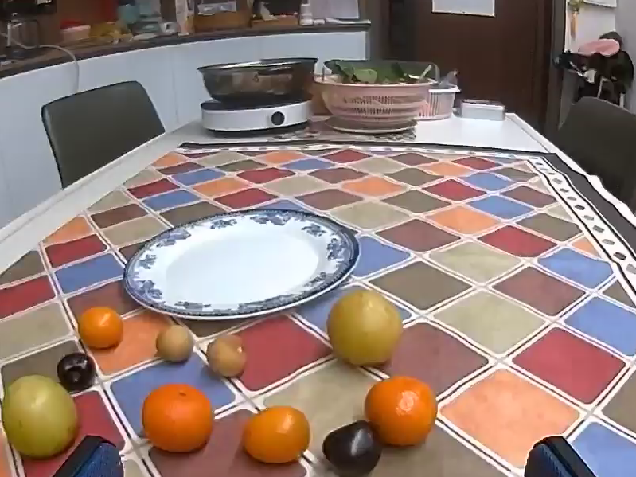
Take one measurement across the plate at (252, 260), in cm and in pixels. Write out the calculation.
Real size: about 21.7 cm
Opposite edges: (123, 281), (358, 247)
Size in pixels = sqrt((358 - 123)^2 + (281 - 247)^2) = 237 px
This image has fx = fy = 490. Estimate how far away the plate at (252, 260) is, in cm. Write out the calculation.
Distance from the camera = focal length * real size / size in pixels = 490 * 21.7 / 237 = 44.9 cm
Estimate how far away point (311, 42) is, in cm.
194.5
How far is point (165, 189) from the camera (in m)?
0.684
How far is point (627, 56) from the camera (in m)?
1.751
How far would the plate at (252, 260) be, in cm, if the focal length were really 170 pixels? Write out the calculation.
Distance from the camera = focal length * real size / size in pixels = 170 * 21.7 / 237 = 15.6 cm
